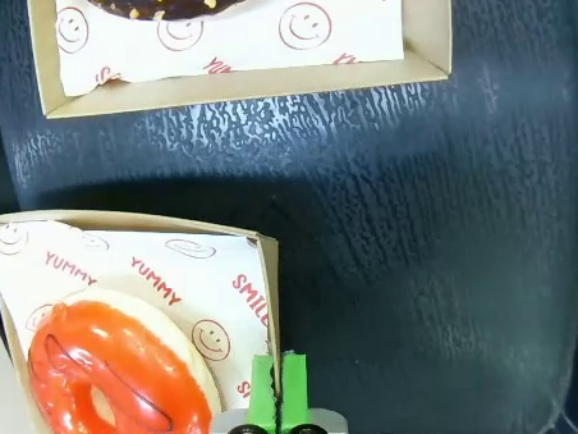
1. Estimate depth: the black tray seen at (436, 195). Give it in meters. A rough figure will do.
0.17 meters.
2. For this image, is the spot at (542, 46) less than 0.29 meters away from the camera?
Yes.
